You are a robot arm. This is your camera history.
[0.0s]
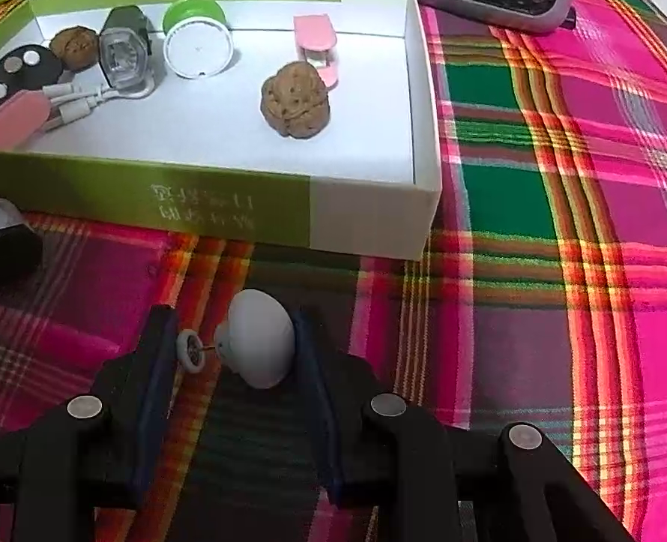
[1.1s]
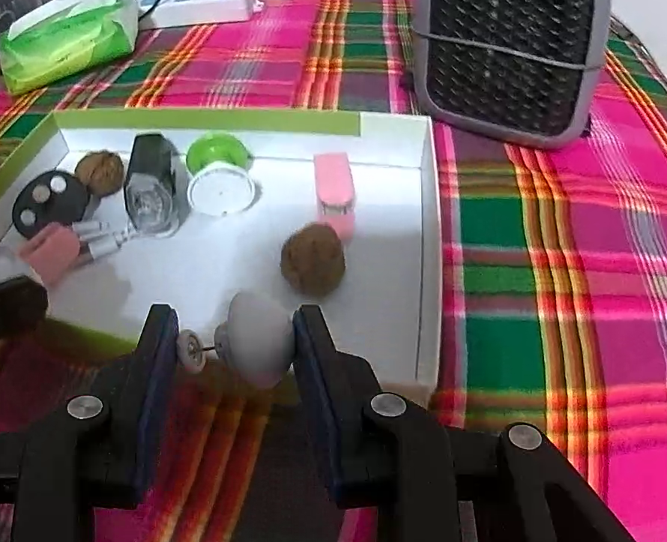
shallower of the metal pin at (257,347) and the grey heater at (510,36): metal pin
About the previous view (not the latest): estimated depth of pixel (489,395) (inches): 5.2
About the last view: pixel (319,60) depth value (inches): 13.5
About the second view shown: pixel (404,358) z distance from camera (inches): 7.3
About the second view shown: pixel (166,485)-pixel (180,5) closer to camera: pixel (166,485)
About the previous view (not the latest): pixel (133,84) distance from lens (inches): 7.2
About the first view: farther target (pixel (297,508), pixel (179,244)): pixel (179,244)
